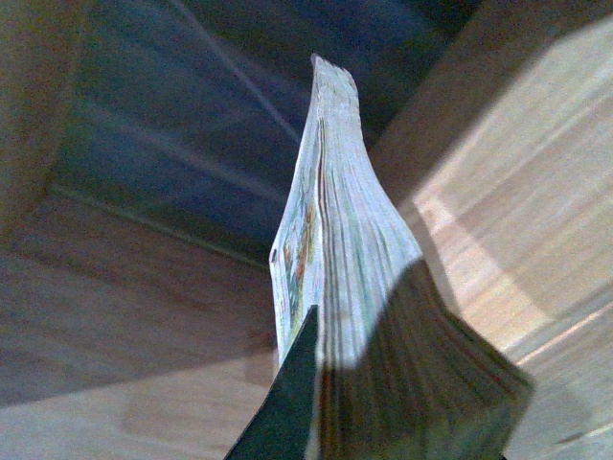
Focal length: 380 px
Comparing point column 497, row 167 and point column 583, row 241, the smaller distance from the camera belongs to point column 583, row 241.
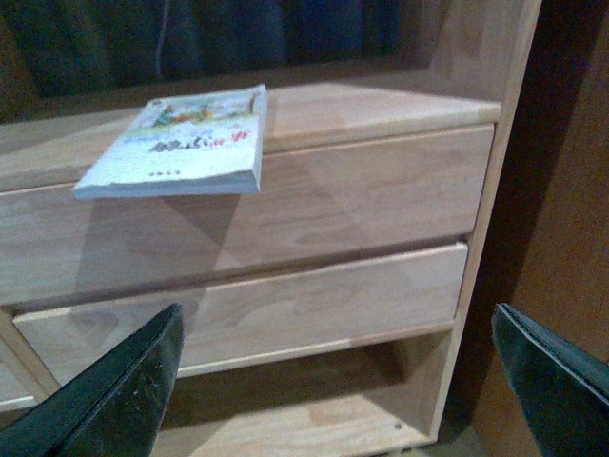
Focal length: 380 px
Comparing the darker reddish cabinet near column 561, row 219 and point column 557, row 379, the smaller distance from the camera belongs to point column 557, row 379.
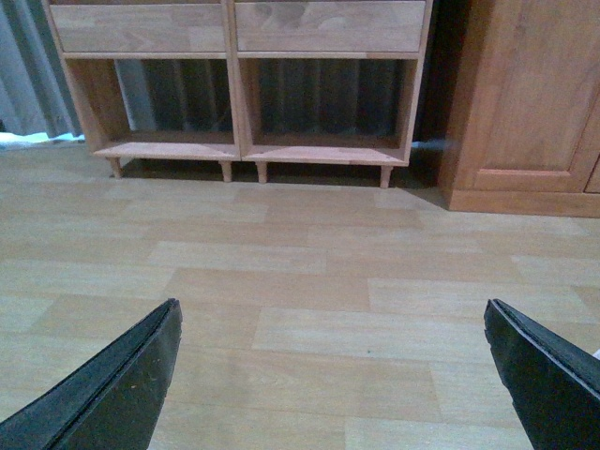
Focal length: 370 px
Comparing point column 585, row 355 and point column 75, row 64, the smaller distance from the camera belongs to point column 585, row 355.
